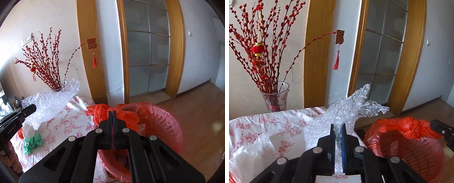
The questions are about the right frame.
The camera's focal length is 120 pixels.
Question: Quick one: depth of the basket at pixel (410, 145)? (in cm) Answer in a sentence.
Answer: Along the camera's viewing axis, the basket at pixel (410, 145) is 38.5 cm out.

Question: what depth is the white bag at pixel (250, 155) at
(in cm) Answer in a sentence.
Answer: From the lens, the white bag at pixel (250, 155) is about 15.0 cm away.

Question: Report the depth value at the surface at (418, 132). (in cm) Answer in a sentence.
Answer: Measured from the camera, the surface at (418, 132) is 17.5 cm away.

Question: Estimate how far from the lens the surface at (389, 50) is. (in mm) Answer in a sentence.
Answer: Along the camera's viewing axis, the surface at (389, 50) is 1360 mm out.

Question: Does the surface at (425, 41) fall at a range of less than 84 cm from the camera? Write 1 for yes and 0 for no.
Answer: 0

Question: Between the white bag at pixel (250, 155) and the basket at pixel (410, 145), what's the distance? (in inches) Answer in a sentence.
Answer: In the real scene, the white bag at pixel (250, 155) and the basket at pixel (410, 145) are separated by 21.3 in, point to point.

